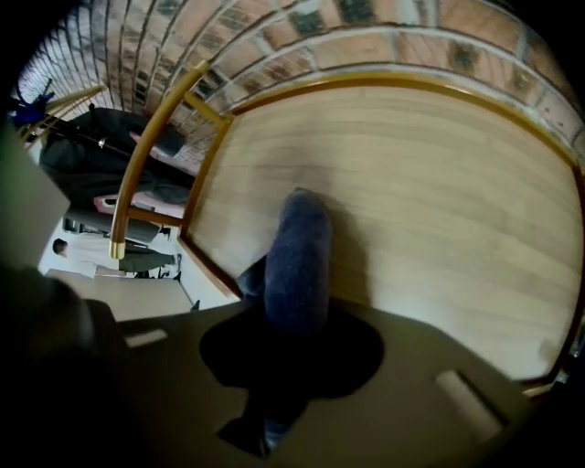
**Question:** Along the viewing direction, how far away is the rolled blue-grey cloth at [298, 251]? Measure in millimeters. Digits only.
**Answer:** 69

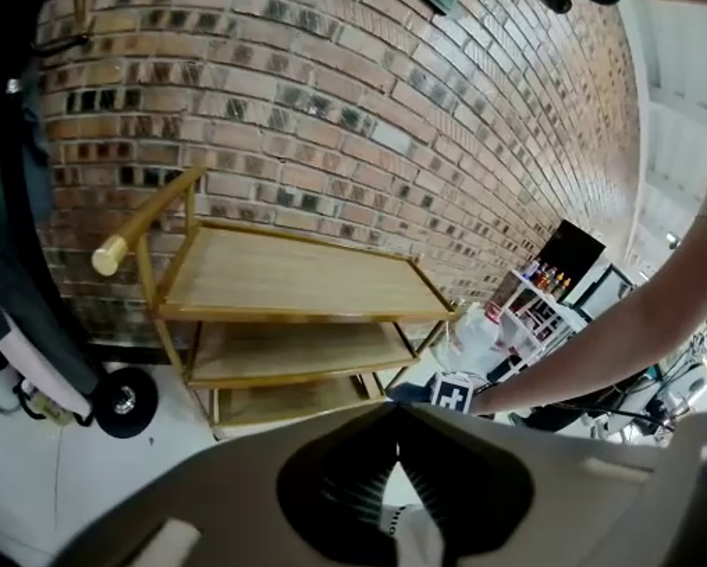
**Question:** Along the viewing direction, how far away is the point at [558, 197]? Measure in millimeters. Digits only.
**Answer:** 839

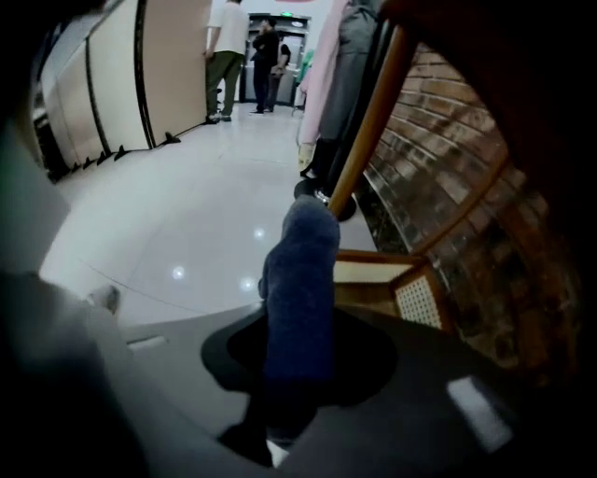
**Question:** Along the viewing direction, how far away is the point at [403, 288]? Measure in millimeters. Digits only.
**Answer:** 297

